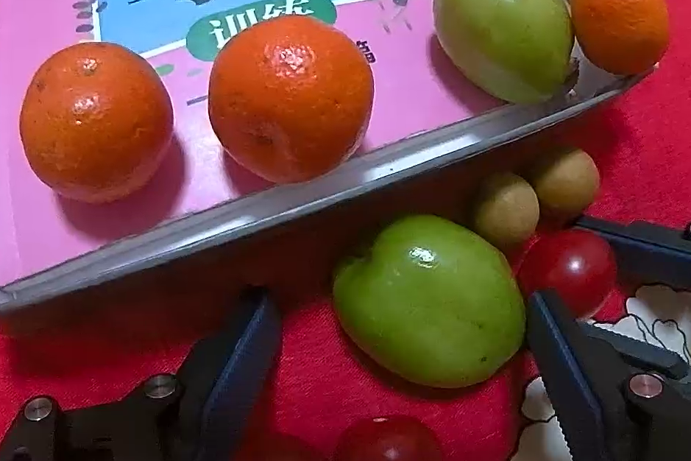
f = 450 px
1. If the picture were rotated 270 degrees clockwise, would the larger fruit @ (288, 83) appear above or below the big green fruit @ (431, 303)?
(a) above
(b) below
(b)
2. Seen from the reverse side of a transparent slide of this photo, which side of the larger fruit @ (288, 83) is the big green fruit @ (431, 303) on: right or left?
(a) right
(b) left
(b)
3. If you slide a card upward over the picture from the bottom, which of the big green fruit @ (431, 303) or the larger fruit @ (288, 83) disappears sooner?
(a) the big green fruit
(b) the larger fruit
(a)
